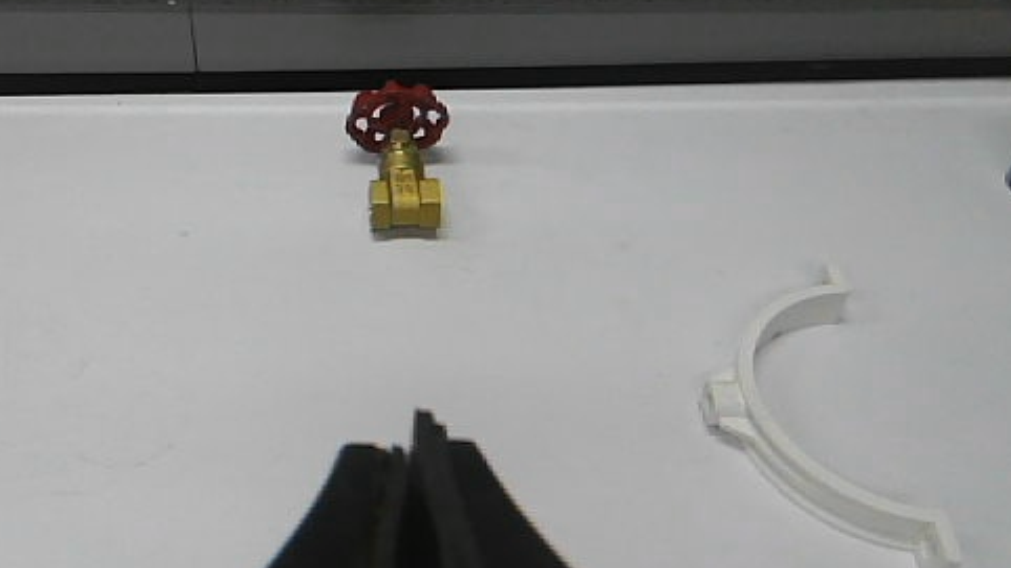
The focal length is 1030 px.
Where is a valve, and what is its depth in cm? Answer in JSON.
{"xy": [395, 122], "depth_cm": 51.6}
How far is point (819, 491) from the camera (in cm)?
38.7
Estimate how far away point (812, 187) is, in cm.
52.7
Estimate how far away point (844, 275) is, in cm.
46.8
